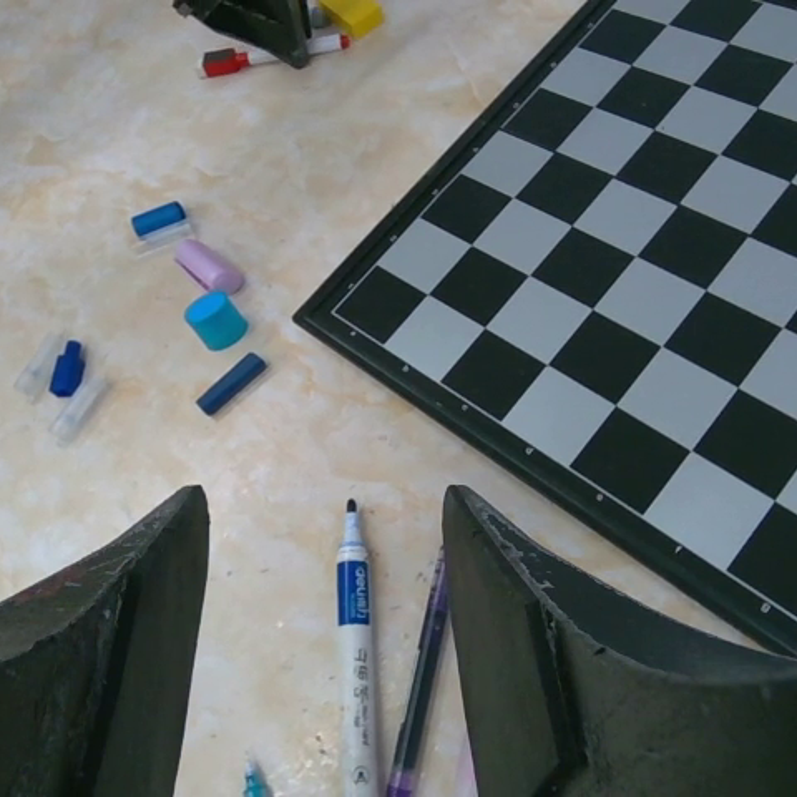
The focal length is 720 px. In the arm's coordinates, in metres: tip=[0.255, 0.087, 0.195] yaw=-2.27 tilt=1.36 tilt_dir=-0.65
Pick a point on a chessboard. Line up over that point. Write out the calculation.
Chessboard: pixel (694, 289)
Going straight down, the gripper lands at: (429, 646)
Gap right in the picture ≈ 0.133 m
Gap up in the picture ≈ 0.148 m
Picture right, in the arm's axes = (cos(yaw), sin(yaw)) = (cos(-2.27), sin(-2.27)) = (-0.644, -0.765)
Picture up, in the arm's axes = (-sin(yaw), cos(yaw)) = (0.765, -0.644)
Move = gap right * picture right + gap up * picture up = 0.133 * (-0.644, -0.765) + 0.148 * (0.765, -0.644) = (0.028, -0.197) m
Target = tip + move = (0.255, 0.087) + (0.028, -0.197) = (0.283, -0.110) m
Distance to move = sqrt(0.028^2 + (-0.197)^2) = 0.199 m
Lined up before the move (within 0.02 m)? 0.199 >= 0.02, so no
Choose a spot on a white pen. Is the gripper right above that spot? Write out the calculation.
White pen: pixel (352, 557)
Going straight down, the gripper lands at: (429, 646)
Gap right in the picture ≈ -0.031 m
Gap up in the picture ≈ 0.039 m
Picture right, in the arm's axes = (cos(yaw), sin(yaw)) = (cos(-2.27), sin(-2.27)) = (-0.644, -0.765)
Picture up, in the arm's axes = (-sin(yaw), cos(yaw)) = (0.765, -0.644)
Move = gap right * picture right + gap up * picture up = -0.031 * (-0.644, -0.765) + 0.039 * (0.765, -0.644) = (0.050, -0.001) m
Target = tip + move = (0.255, 0.087) + (0.050, -0.001) = (0.305, 0.086) m
Distance to move = sqrt(0.050^2 + (-0.001)^2) = 0.050 m
Lined up (within 0.02 m)? 0.050 >= 0.02, so no
